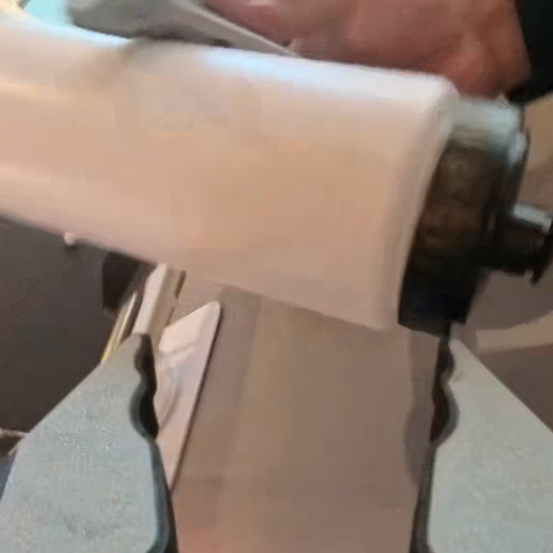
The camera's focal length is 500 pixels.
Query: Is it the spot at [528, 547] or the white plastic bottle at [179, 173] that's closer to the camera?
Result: the spot at [528, 547]
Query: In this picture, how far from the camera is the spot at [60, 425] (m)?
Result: 0.094 meters
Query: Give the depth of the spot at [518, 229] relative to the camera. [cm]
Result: 12.8 centimeters
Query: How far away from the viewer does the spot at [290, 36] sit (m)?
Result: 0.216 meters
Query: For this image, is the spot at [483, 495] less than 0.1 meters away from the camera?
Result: yes
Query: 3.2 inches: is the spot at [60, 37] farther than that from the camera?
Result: yes
